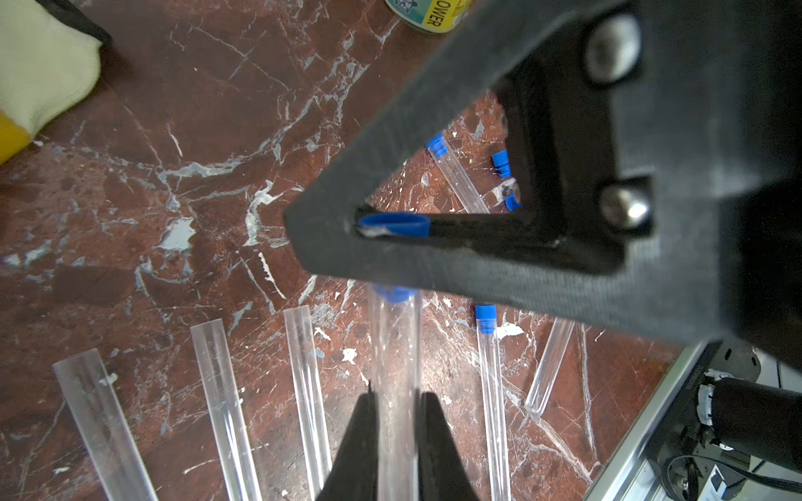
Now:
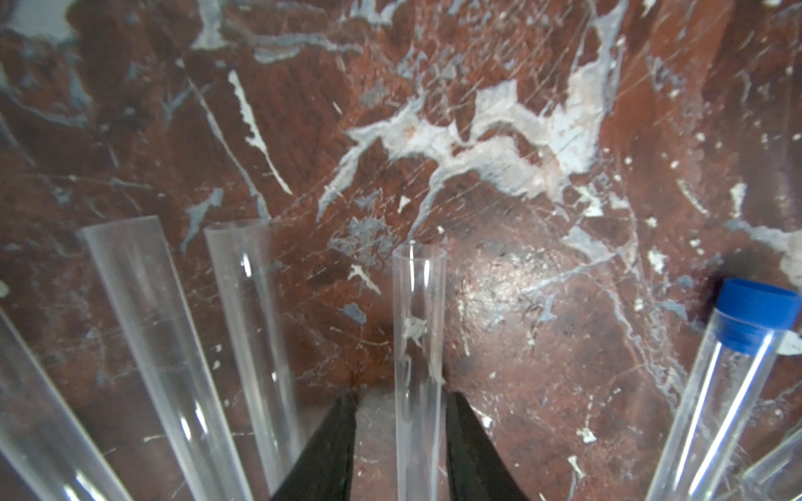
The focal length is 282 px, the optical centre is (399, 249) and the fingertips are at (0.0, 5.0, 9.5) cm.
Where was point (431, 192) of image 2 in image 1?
[348, 288]
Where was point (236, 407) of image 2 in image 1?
[254, 427]
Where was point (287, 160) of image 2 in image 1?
[283, 284]
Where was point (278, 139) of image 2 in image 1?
[280, 276]
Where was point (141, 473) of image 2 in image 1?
[181, 497]
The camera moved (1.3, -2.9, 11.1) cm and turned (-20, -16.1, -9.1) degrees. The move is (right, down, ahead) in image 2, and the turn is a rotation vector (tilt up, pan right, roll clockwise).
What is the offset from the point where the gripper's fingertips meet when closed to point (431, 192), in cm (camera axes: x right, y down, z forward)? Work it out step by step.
Same point in image 1: (348, 288)
Lens distortion: small
With the camera's turn undone = (348, 288) rotated by (20, 16.1, 9.1) degrees = (431, 186)
Parallax in y = 186 - 192 = -6 px, too small to triangulate
Depth by eye ≈ 8.3 cm
Right of the camera = (x - centre x) × depth / focal length = (431 - 399) × 8.3 / 282 = 0.9 cm
Down from the camera = (y - centre y) × depth / focal length = (192 - 249) × 8.3 / 282 = -1.7 cm
Offset = (right, down, depth) - fingertips = (0.9, -1.7, 8.3) - (0.0, 5.0, 9.5) = (0.9, -6.7, -1.2) cm
Between the fingers? no
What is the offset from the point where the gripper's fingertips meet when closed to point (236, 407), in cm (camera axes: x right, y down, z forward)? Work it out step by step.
Same point in image 1: (254, 427)
Lens distortion: small
With the camera's turn undone = (254, 427) rotated by (20, 16.1, 9.1) degrees = (341, 287)
Parallax in y = 287 - 407 = -120 px
Pixels from centre = 287 - 249 = 38 px
Depth = (focal length × move down - pixels from centre × move ahead) / parallax = (282 × (-2.9) - 38 × 11.1) / (-120) = (-817.8 - 421.8) / (-120) = -1239.6 / (-120) = 10.3 cm
Right of the camera ≈ -6.0 cm
Down from the camera ≈ 5.4 cm
Offset = (right, down, depth) - fingertips = (-6.0, 5.4, 10.3) - (0.0, 5.0, 9.5) = (-6.0, 0.4, 0.8) cm
Between the fingers? no
